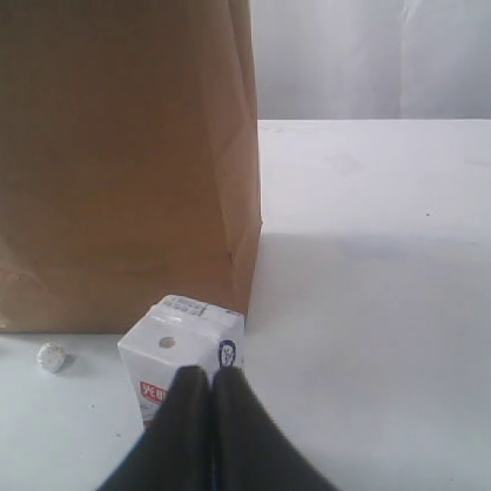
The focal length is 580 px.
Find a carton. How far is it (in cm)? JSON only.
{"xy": [179, 354], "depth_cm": 25.8}
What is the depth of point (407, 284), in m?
0.420
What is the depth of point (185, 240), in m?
0.338
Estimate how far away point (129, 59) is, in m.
0.269
